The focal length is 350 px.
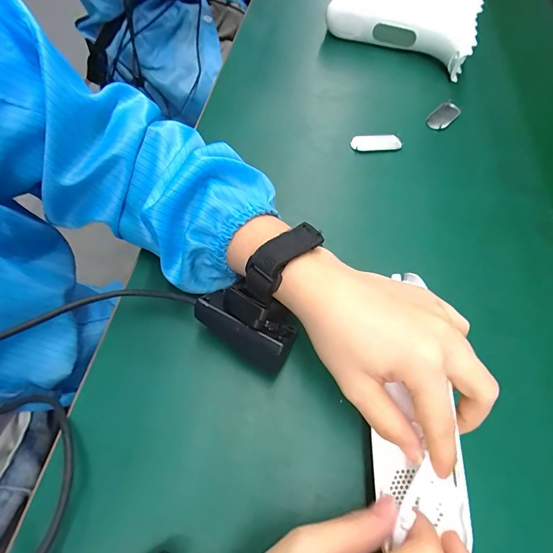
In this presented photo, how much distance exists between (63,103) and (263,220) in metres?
0.144

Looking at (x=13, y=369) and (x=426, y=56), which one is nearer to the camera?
(x=13, y=369)

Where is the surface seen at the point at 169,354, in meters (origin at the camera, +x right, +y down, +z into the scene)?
(-0.079, 0.058, 0.266)

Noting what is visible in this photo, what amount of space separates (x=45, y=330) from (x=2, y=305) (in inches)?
2.00

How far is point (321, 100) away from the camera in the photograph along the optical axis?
43.7 centimetres

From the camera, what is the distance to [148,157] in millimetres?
270

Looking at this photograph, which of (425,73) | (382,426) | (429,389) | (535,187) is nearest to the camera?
(429,389)

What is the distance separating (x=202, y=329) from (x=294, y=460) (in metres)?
0.114

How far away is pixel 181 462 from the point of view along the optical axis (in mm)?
234

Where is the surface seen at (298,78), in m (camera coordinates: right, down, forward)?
(0.031, -0.263, 0.463)

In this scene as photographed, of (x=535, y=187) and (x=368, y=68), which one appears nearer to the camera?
(x=535, y=187)

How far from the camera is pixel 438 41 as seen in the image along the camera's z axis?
0.461 metres

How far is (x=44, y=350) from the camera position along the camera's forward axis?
0.284m

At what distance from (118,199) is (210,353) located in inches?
5.41

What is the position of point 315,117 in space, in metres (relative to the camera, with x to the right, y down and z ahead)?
(0.048, -0.190, 0.420)

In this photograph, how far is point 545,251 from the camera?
0.365 m

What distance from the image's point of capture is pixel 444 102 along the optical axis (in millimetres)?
438

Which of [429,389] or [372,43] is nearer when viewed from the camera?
[429,389]

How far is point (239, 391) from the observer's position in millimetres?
257

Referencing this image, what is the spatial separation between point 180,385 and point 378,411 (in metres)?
0.140

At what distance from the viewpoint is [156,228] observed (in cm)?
23.6

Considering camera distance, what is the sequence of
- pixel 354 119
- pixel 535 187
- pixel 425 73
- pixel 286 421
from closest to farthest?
pixel 286 421
pixel 535 187
pixel 354 119
pixel 425 73
